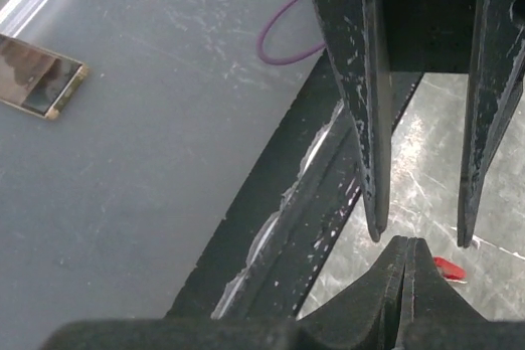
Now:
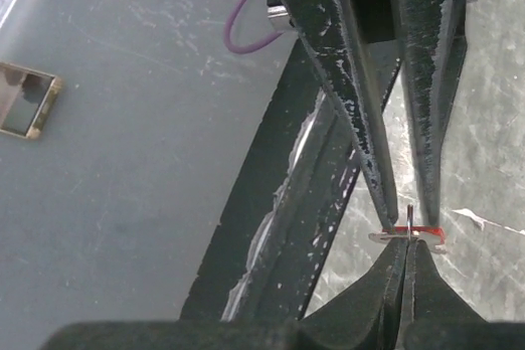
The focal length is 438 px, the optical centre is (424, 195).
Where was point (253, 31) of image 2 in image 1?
[283, 46]
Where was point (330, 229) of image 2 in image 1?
[332, 234]
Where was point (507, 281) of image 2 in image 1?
[497, 299]
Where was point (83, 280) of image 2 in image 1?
[79, 260]
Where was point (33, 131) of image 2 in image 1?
[53, 112]
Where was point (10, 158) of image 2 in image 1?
[24, 135]
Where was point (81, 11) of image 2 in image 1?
[118, 8]
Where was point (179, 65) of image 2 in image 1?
[205, 67]
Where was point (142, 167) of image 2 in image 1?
[155, 157]
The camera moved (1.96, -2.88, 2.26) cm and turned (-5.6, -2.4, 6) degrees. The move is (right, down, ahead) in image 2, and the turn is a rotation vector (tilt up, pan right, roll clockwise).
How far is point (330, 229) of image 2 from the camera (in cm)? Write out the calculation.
Same point in image 1: (332, 234)
Lens distortion: small
With the camera's turn undone = (332, 234) rotated by (5.6, 2.4, -6) degrees = (354, 199)
Disparity in y = 199 − 229 = -30 px
Pixels from centre = 199 − 195 = 4 px
Depth = (focal length × move down − pixels from centre × move ahead) / disparity = (438 × (-2.88) − 4 × 2.26) / (-30) = (-1261.44 − 9.04) / (-30) = -1270.48 / (-30) = 42.3 cm
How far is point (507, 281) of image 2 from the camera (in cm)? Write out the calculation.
Same point in image 1: (497, 299)
Lens distortion: small
With the camera's turn undone = (497, 299) rotated by (5.6, 2.4, -6) degrees = (523, 246)
Disparity in y = 246 − 281 = -35 px
Pixels from centre = 246 − 195 = 51 px
Depth = (focal length × move down − pixels from centre × move ahead) / disparity = (438 × (-2.88) − 51 × 2.26) / (-35) = (-1261.44 − 115.26) / (-35) = -1376.7 / (-35) = 39.3 cm
